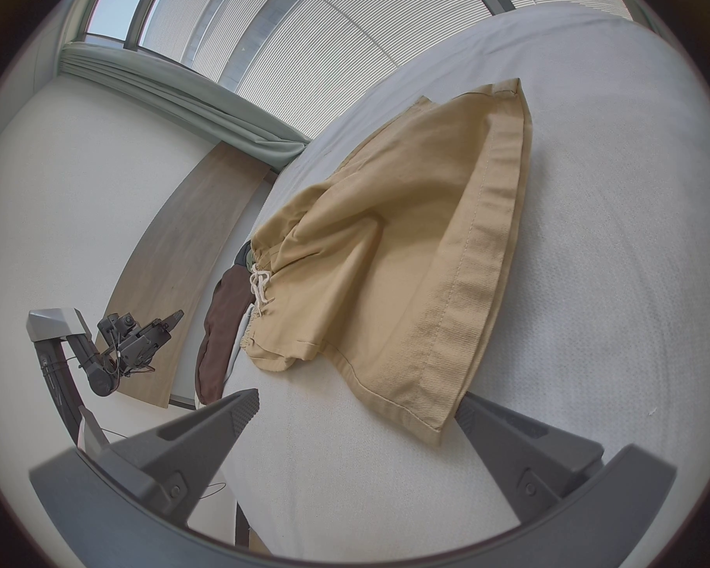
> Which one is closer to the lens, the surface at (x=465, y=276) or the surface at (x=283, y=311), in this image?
the surface at (x=465, y=276)
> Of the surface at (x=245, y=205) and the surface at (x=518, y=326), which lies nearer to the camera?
the surface at (x=518, y=326)
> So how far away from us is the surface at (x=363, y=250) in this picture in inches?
7.3 inches
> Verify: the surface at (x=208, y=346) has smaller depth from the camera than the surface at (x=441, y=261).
no
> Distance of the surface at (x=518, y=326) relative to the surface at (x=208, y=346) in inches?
24.1 inches
